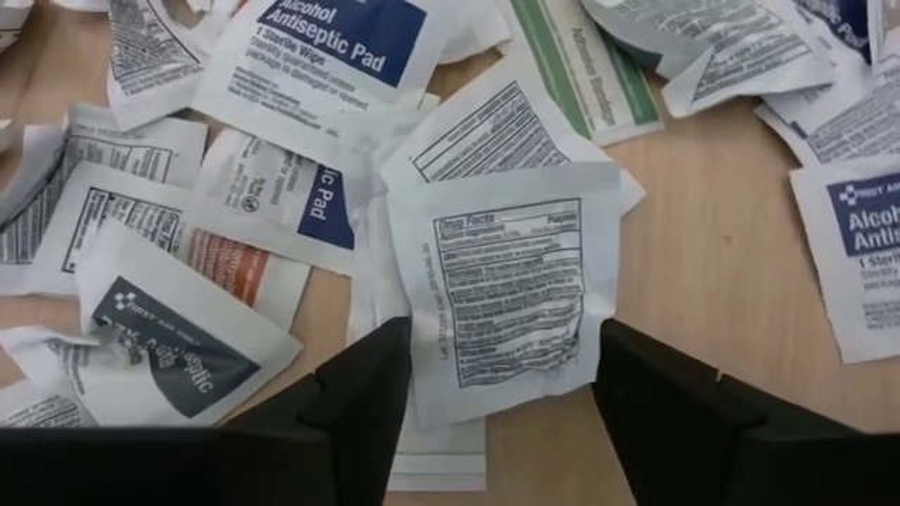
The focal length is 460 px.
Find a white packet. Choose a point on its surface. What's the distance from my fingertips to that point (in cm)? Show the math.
Where the fingertips would meet: pixel (497, 331), depth: about 10.9 cm
White packet: pixel (194, 353), depth: about 10.6 cm
Forward = object depth - fingertip depth = 10.6 - 10.9 = -0.3 cm
Right of the fingertips: about -7.1 cm
Down from the fingertips: about 0.5 cm
Straight-line distance = sqrt(forward^2 + right^2 + down^2) = sqrt((-0.3)^2 + (-7.1)^2 + 0.5^2) = 7.1 cm
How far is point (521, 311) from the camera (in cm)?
10.3
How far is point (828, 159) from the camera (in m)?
0.116
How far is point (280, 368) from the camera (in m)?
0.111
